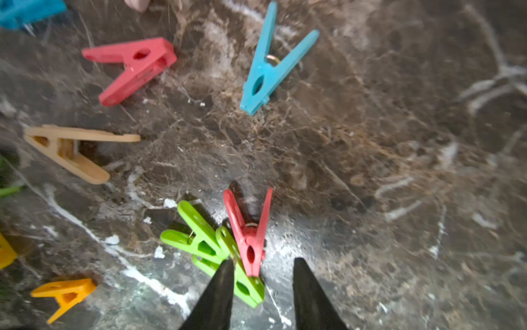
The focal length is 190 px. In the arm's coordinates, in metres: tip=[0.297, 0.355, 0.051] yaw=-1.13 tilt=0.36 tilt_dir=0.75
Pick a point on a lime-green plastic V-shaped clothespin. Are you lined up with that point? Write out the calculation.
Lime-green plastic V-shaped clothespin: at (211, 246)
Spot straight below the gripper: (269, 234)
Offset right in the picture ≈ -0.038 m
Offset up in the picture ≈ -0.006 m
Picture right, in the arm's axes = (cos(yaw), sin(yaw)) = (cos(-1.13), sin(-1.13)) = (0.427, -0.904)
Picture up, in the arm's axes = (-sin(yaw), cos(yaw)) = (0.904, 0.427)
Move = offset right × picture right + offset up × picture up = -0.038 × (0.427, -0.904) + (-0.006) × (0.904, 0.427) = (-0.022, 0.032) m
Target = tip + move = (0.297, 0.355) + (-0.022, 0.032) = (0.275, 0.387) m
Distance to move = √((-0.022)² + 0.032²) = 0.039 m
Lined up (within 0.02 m)? 0.039 ≥ 0.02, so no
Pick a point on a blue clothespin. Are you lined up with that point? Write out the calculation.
Blue clothespin: at (266, 76)
Spot straight below the gripper: (269, 234)
Offset right in the picture ≈ -0.001 m
Offset up in the picture ≈ 0.094 m
Picture right, in the arm's axes = (cos(yaw), sin(yaw)) = (cos(-1.13), sin(-1.13)) = (0.427, -0.904)
Picture up, in the arm's axes = (-sin(yaw), cos(yaw)) = (0.904, 0.427)
Move = offset right × picture right + offset up × picture up = -0.001 × (0.427, -0.904) + 0.094 × (0.904, 0.427) = (0.085, 0.041) m
Target = tip + move = (0.297, 0.355) + (0.085, 0.041) = (0.382, 0.396) m
Distance to move = √(0.085² + 0.041²) = 0.094 m
Lined up (within 0.02 m)? 0.094 ≥ 0.02, so no
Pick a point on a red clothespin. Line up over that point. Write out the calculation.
Red clothespin: at (147, 56)
Spot straight below the gripper: (269, 234)
Offset right in the picture ≈ -0.071 m
Offset up in the picture ≈ 0.107 m
Picture right, in the arm's axes = (cos(yaw), sin(yaw)) = (cos(-1.13), sin(-1.13)) = (0.427, -0.904)
Picture up, in the arm's axes = (-sin(yaw), cos(yaw)) = (0.904, 0.427)
Move = offset right × picture right + offset up × picture up = -0.071 × (0.427, -0.904) + 0.107 × (0.904, 0.427) = (0.066, 0.110) m
Target = tip + move = (0.297, 0.355) + (0.066, 0.110) = (0.363, 0.465) m
Distance to move = √(0.066² + 0.110²) = 0.128 m
Lined up before the move (within 0.02 m)? 0.128 ≥ 0.02, so no
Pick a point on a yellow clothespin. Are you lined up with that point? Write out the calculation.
Yellow clothespin: at (70, 292)
Spot straight below the gripper: (269, 234)
Offset right in the picture ≈ -0.156 m
Offset up in the picture ≈ -0.051 m
Picture right, in the arm's axes = (cos(yaw), sin(yaw)) = (cos(-1.13), sin(-1.13)) = (0.427, -0.904)
Picture up, in the arm's axes = (-sin(yaw), cos(yaw)) = (0.904, 0.427)
Move = offset right × picture right + offset up × picture up = -0.156 × (0.427, -0.904) + (-0.051) × (0.904, 0.427) = (-0.113, 0.119) m
Target = tip + move = (0.297, 0.355) + (-0.113, 0.119) = (0.184, 0.474) m
Distance to move = √((-0.113)² + 0.119²) = 0.164 m
Lined up (within 0.02 m)? 0.164 ≥ 0.02, so no
